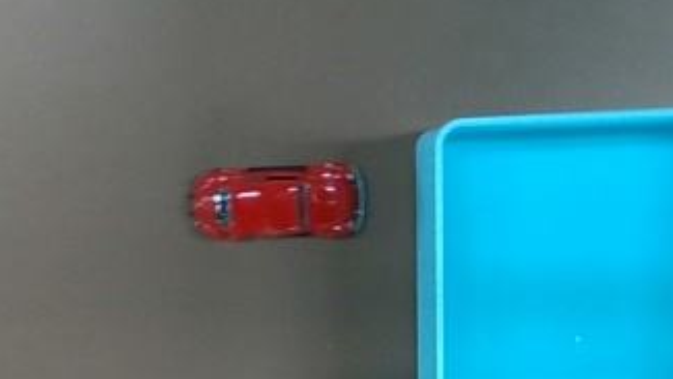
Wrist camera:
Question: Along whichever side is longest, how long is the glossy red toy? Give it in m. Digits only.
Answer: 0.106

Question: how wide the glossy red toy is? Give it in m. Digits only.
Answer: 0.042

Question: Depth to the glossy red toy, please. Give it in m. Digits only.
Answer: 0.498

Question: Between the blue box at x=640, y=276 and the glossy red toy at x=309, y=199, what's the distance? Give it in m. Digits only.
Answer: 0.224

